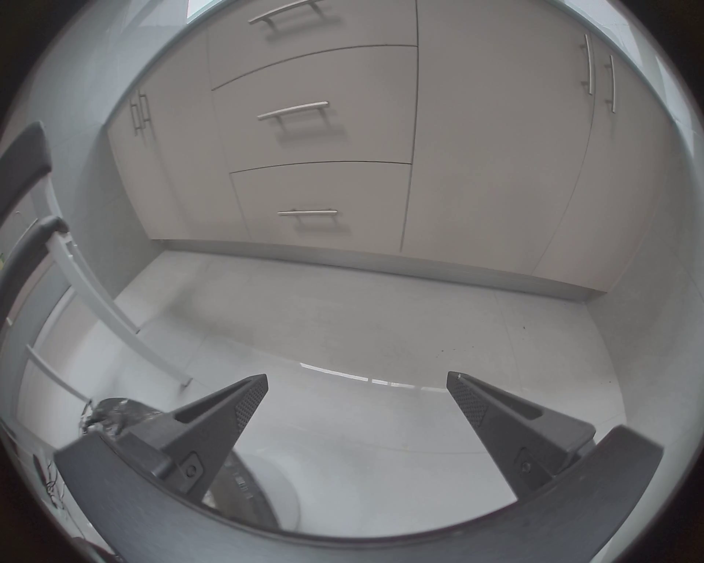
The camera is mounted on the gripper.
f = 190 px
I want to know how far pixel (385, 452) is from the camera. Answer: The camera is 255 mm from pixel (385, 452).
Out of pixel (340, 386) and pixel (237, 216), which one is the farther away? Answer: Pixel (237, 216), I'd say.
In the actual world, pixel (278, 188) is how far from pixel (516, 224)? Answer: 555 mm
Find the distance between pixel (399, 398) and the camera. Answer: Maybe 325 mm.
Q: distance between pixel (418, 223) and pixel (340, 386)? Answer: Just about 380 mm.
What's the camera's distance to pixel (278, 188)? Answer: Depth: 412 mm.
